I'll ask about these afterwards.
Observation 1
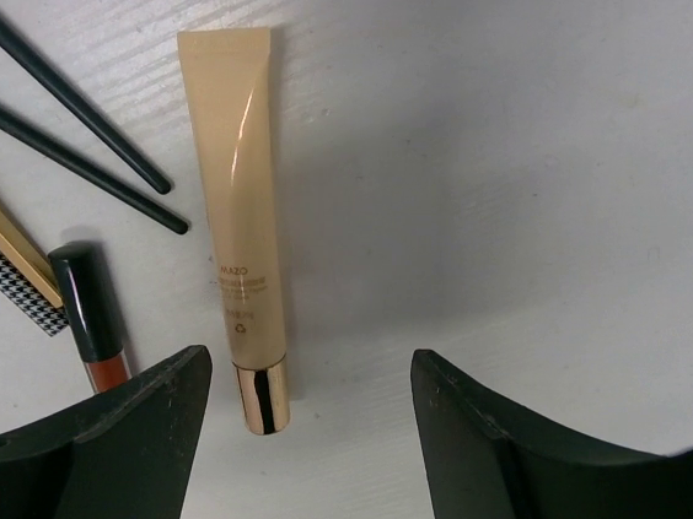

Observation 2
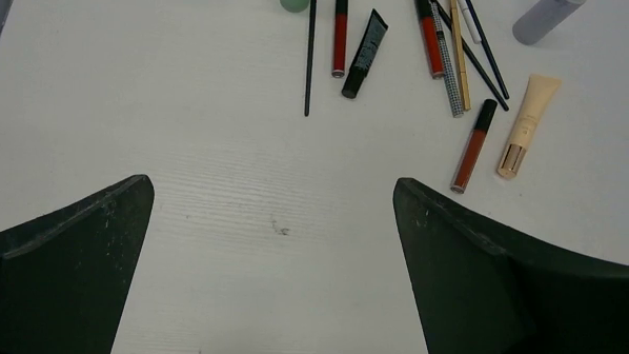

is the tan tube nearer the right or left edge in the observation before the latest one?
left
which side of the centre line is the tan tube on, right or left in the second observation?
right
